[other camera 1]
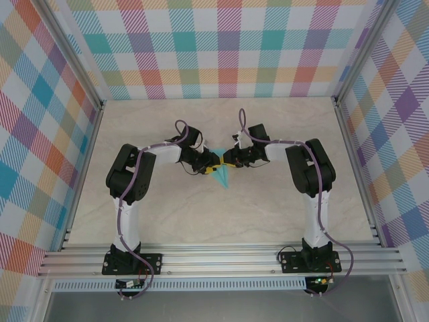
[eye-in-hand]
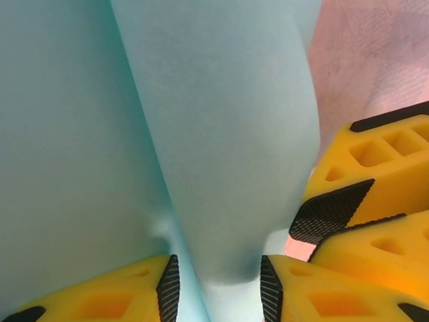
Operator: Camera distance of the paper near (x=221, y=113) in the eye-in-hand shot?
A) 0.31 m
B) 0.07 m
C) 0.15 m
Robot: B
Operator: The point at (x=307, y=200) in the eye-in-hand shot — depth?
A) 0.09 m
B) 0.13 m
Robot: A
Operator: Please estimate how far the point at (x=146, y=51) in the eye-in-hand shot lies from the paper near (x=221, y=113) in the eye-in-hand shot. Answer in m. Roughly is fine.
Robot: 0.02 m
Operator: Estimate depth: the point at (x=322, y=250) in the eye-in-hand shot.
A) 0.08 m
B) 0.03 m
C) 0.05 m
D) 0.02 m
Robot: A
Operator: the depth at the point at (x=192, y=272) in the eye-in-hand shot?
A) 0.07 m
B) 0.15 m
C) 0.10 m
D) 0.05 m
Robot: C
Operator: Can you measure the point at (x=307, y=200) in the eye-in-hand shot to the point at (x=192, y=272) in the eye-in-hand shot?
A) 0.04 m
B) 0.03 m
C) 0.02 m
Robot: A
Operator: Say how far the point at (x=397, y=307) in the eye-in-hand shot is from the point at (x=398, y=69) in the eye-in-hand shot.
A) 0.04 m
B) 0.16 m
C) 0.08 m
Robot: B
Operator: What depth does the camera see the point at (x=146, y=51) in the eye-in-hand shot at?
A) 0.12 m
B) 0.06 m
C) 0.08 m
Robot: B
